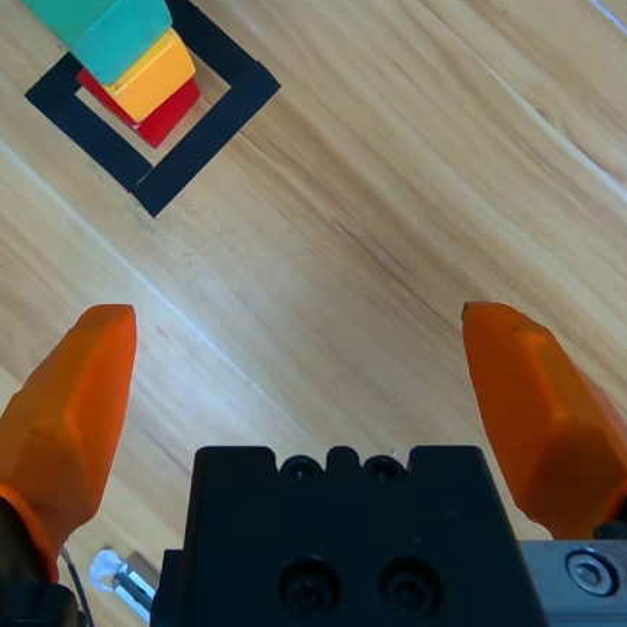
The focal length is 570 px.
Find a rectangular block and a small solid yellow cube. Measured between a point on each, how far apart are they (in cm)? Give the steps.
Rectangular block: pixel (131, 26), depth ≈ 21.2 cm
Small solid yellow cube: pixel (160, 73), depth ≈ 25.0 cm
Difference across the image ≈ 0.4 cm
Depth difference = 25.0 - 21.2 = 3.8 cm
Total distance = √(difference across the image² + depth difference²) = √(0.4² + 3.8²) = 3.8 cm
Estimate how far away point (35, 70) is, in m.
0.317
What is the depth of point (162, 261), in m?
0.316
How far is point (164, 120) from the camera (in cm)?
29.9
